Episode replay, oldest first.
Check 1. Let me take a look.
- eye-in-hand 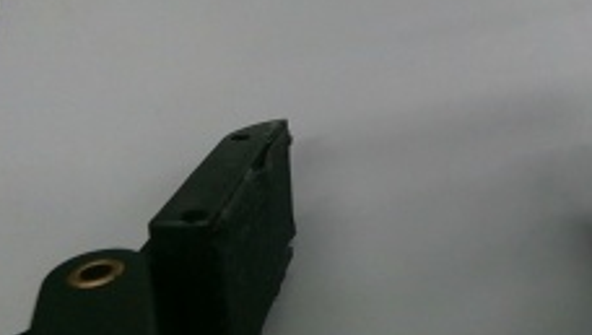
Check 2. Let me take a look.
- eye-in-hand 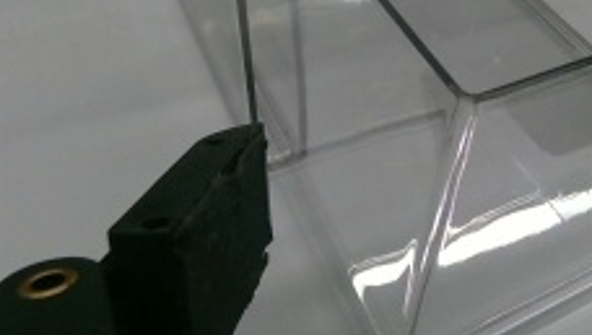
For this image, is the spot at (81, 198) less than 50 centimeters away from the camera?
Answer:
Yes
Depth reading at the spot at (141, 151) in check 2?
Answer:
20.2 centimeters
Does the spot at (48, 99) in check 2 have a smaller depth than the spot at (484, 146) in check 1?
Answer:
No
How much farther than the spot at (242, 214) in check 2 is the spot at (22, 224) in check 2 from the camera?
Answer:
9.4 centimeters
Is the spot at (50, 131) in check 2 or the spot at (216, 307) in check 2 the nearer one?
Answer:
The spot at (216, 307) in check 2
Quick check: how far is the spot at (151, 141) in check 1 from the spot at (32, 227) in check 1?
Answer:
2.8 centimeters
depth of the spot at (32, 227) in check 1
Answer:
12.7 centimeters
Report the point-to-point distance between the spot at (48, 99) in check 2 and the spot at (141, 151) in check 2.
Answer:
4.4 centimeters
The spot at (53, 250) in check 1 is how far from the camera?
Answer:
12.3 centimeters
